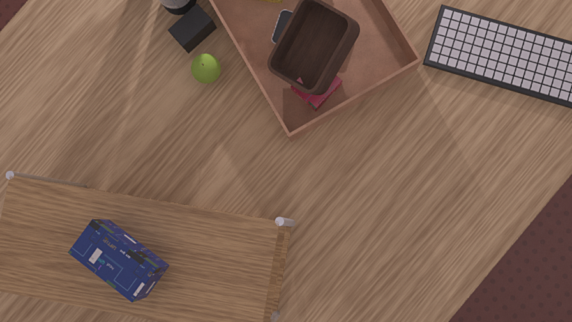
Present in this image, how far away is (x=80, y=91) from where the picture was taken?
52.92 inches

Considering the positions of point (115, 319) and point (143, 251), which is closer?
point (143, 251)

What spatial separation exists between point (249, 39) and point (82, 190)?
506 millimetres

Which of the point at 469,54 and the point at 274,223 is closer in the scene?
the point at 274,223

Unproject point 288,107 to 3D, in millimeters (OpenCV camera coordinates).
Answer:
(5, -110, 1304)

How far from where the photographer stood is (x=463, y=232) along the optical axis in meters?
1.255

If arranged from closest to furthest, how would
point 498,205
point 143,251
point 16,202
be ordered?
point 143,251, point 16,202, point 498,205

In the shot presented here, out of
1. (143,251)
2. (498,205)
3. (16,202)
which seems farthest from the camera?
(498,205)

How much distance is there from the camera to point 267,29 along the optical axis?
4.348 ft

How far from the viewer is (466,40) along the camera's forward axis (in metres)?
1.278

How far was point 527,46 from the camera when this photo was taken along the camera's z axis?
1.268 m

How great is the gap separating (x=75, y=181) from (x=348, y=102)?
1.951ft

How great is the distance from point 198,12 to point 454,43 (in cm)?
52.4

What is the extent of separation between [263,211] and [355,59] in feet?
1.199

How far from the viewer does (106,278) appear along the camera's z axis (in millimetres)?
914

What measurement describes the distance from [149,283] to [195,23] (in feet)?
1.908

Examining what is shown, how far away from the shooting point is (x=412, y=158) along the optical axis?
4.191 ft

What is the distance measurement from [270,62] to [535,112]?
1.786 ft

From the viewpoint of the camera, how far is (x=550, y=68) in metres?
1.260

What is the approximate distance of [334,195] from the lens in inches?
50.44

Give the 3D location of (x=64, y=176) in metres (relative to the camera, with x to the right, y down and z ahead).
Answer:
(-0.466, 0.033, 1.327)

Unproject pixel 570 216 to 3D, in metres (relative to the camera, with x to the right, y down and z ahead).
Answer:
(0.883, 0.171, 1.954)
